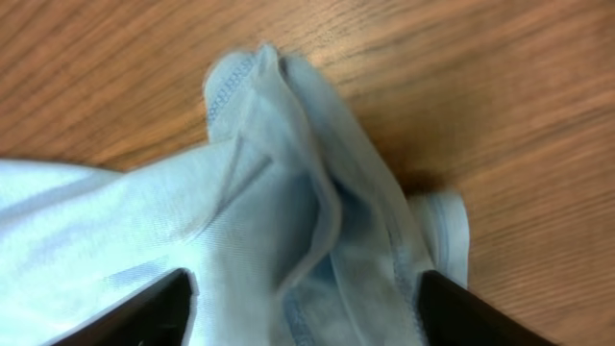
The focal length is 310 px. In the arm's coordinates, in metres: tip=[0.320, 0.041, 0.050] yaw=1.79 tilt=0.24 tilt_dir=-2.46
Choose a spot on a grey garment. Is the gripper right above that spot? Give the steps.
Grey garment: pixel (270, 210)
Going straight down, the gripper lands at: (318, 218)
Offset right in the image ≈ -0.024 m
Offset up in the image ≈ 0.002 m
Image right, in the arm's axes = (cos(yaw), sin(yaw)) = (cos(1.79), sin(1.79)) = (-0.217, 0.976)
Image up, in the arm's axes = (-sin(yaw), cos(yaw)) = (-0.976, -0.217)
Move = offset right × image right + offset up × image up = -0.024 × (-0.217, 0.976) + 0.002 × (-0.976, -0.217) = (0.003, -0.024) m
Target = tip + move = (0.320, 0.041) + (0.003, -0.024) = (0.323, 0.017) m
Length of the move = √(0.003² + (-0.024)²) = 0.024 m
Lined up (within 0.02 m)? 0.024 ≥ 0.02, so no
